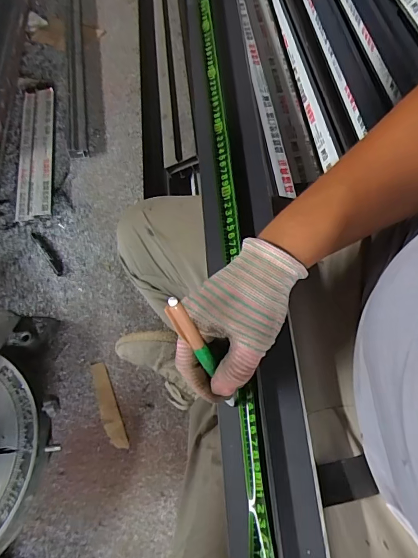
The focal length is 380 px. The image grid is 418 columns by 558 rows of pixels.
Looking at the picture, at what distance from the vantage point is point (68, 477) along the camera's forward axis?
621 millimetres

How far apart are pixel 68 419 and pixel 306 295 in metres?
0.504

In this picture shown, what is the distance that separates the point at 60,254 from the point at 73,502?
48.4cm

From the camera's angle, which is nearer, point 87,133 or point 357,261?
point 357,261

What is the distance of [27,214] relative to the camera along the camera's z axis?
2.796 ft

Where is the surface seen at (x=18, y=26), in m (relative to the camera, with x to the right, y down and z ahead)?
(-0.585, -0.775, 1.153)

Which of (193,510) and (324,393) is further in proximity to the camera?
(193,510)

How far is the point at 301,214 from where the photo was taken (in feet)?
1.010

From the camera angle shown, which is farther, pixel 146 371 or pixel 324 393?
pixel 146 371

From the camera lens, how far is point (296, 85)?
2.940ft

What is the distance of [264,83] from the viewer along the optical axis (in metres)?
0.856

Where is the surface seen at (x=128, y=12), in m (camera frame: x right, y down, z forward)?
(-0.272, -0.898, 1.268)

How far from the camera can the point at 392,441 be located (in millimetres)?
245

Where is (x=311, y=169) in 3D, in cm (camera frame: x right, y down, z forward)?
(20.8, -22.1, 76.1)

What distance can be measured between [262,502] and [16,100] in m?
1.215

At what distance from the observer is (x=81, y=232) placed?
85.3cm

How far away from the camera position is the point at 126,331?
0.739 metres

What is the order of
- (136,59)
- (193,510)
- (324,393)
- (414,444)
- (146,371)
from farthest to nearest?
(136,59) → (146,371) → (193,510) → (324,393) → (414,444)

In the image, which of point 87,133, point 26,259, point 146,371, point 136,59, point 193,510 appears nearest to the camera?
point 193,510

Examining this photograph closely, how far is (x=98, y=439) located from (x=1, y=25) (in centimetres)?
123.4

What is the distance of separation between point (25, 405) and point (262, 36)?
998 millimetres

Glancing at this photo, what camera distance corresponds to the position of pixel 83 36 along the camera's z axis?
124.8 centimetres

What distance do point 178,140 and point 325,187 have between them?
60.4 centimetres
